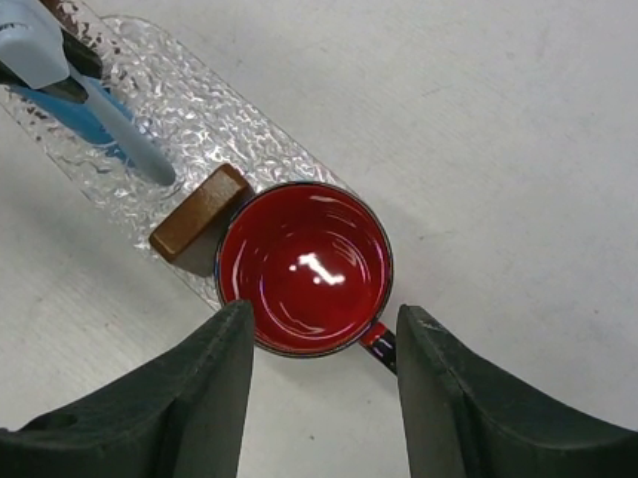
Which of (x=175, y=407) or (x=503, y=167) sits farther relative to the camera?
(x=503, y=167)

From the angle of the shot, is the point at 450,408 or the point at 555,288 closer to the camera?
the point at 450,408

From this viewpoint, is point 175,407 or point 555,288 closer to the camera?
point 175,407

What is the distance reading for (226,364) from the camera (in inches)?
4.32

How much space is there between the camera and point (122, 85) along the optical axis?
0.408 metres

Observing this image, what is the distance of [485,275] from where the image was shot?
1.219 ft

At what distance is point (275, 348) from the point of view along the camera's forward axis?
28.2 centimetres

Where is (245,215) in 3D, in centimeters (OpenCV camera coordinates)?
(-3.7, -1.2, 29.6)

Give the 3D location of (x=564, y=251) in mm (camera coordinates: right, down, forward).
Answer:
(158, 8, 371)

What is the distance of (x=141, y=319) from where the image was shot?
0.378 m

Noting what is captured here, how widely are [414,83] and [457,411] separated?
0.347 metres

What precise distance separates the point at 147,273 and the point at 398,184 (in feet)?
0.572

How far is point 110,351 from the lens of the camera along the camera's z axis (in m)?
0.376

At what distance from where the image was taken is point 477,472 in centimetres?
6.8

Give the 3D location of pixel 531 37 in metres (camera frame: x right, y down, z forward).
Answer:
(0.148, -0.139, 0.400)

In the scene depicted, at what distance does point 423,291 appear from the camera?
37.2 cm

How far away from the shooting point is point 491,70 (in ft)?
1.304

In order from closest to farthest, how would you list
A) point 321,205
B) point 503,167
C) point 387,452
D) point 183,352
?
point 183,352 → point 321,205 → point 387,452 → point 503,167

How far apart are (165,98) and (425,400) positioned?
34.8 centimetres

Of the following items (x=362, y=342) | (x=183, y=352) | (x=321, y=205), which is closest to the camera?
(x=183, y=352)

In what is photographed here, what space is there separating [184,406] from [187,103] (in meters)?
0.347

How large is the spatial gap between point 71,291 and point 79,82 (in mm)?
201

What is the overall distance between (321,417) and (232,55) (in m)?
0.251
